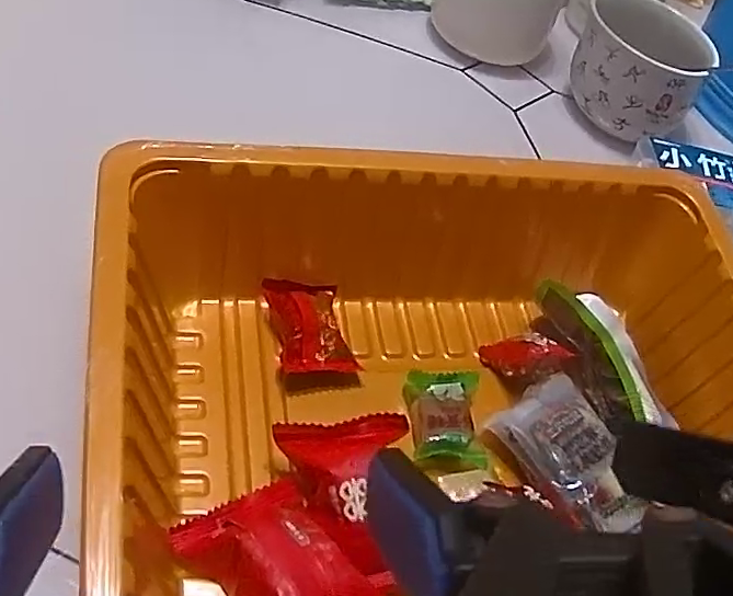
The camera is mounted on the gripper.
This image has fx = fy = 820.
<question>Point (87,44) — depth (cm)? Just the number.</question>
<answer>45</answer>
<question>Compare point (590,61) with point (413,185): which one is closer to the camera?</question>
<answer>point (413,185)</answer>
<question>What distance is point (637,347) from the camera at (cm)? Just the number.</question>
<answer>39</answer>
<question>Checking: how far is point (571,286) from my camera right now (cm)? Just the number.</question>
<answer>39</answer>
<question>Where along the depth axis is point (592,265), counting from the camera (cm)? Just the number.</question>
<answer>39</answer>
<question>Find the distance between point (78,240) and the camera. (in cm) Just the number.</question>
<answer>36</answer>
